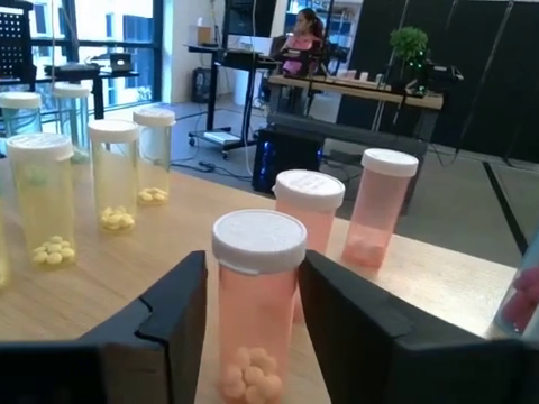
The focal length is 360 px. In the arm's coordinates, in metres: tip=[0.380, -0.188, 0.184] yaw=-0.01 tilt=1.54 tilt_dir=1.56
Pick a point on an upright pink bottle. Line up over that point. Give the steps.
Upright pink bottle: pixel (258, 303)
Spot straight below the gripper: (259, 263)
Gap right in the picture ~ -0.001 m
Gap up in the picture ~ -0.013 m
Picture right, in the arm's axes = (cos(yaw), sin(yaw)) = (cos(-0.01), sin(-0.01)) = (1.000, -0.010)
Picture up, in the arm's axes = (-sin(yaw), cos(yaw)) = (0.010, 1.000)
Move = gap right * picture right + gap up * picture up = -0.001 * (1.000, -0.010) + (-0.013) * (0.010, 1.000) = (-0.001, -0.013) m
Target = tip + move = (0.380, -0.188) + (-0.001, -0.013) = (0.379, -0.201) m
Distance to move = sqrt((-0.001)**2 + (-0.013)**2) = 0.013 m
Lined up before the move (within 0.02 m)? 0.013 < 0.02, so yes
